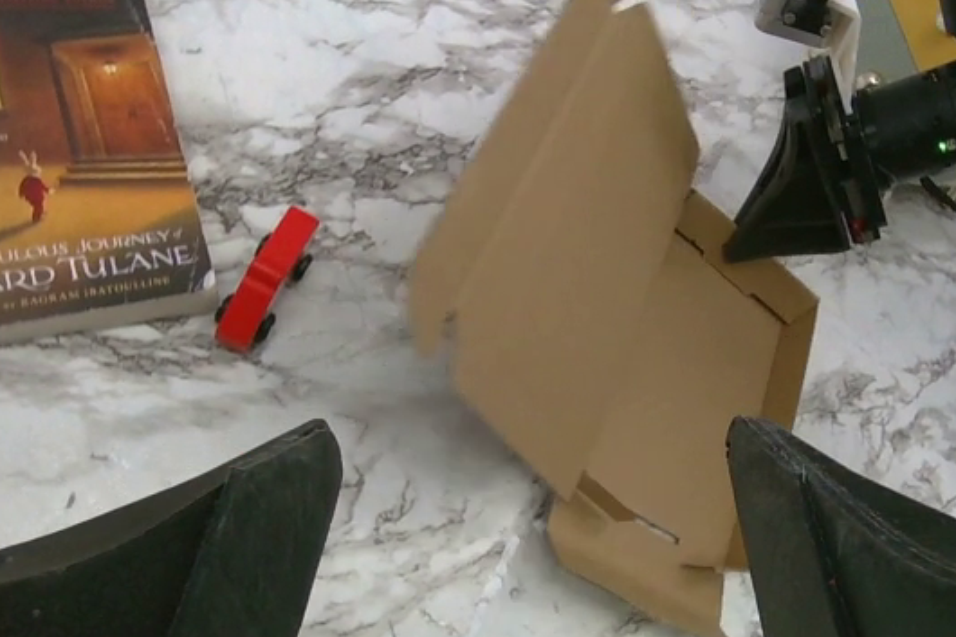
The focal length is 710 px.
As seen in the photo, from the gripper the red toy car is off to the left.
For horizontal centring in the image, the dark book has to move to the right.
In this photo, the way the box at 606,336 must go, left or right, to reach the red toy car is left.
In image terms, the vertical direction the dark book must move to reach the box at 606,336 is down.
